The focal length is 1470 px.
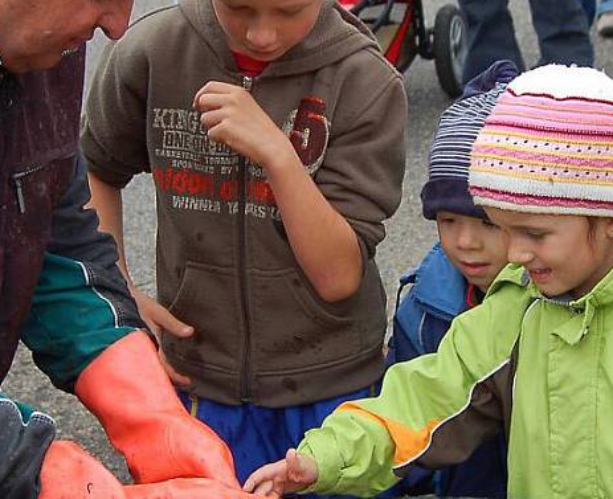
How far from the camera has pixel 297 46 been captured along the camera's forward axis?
246 cm

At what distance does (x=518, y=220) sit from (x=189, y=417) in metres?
0.56

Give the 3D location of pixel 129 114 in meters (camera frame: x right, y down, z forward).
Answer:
(-0.32, -0.24, 2.65)

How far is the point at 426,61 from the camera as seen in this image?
246 inches

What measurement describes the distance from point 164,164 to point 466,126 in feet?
1.76

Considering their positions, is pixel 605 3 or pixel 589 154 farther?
pixel 605 3

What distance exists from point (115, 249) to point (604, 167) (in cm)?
78

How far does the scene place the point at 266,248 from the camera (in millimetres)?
2527

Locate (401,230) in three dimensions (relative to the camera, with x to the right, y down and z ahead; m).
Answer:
(0.31, -0.06, 4.71)

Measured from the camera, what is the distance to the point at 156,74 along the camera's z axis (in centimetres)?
256

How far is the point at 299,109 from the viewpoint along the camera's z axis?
2485 mm

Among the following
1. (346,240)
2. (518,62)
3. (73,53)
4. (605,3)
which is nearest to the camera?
(73,53)

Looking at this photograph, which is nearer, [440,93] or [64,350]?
[64,350]

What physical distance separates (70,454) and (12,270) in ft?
0.97

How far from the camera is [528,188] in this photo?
6.99 feet

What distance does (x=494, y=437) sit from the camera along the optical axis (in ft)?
7.79

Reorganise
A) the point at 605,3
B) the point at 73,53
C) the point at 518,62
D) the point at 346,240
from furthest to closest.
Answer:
the point at 605,3 > the point at 518,62 > the point at 346,240 > the point at 73,53

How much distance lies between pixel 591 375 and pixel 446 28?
346 cm

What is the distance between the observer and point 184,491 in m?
1.83

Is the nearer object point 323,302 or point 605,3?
point 323,302

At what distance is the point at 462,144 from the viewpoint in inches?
101

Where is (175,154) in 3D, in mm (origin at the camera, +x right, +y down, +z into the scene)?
(-230, -167, 2571)

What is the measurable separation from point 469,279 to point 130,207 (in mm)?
2686
